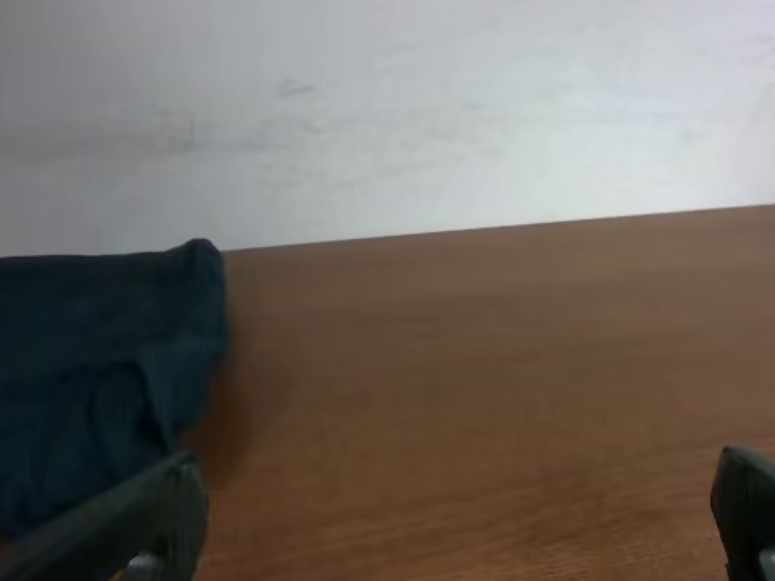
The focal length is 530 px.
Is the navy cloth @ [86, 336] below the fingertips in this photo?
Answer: no
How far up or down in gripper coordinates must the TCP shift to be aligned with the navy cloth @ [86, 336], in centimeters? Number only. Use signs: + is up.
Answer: -11.7
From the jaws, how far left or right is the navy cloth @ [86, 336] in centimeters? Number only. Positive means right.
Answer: -26.6
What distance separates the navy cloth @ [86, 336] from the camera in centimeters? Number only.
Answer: 36.6
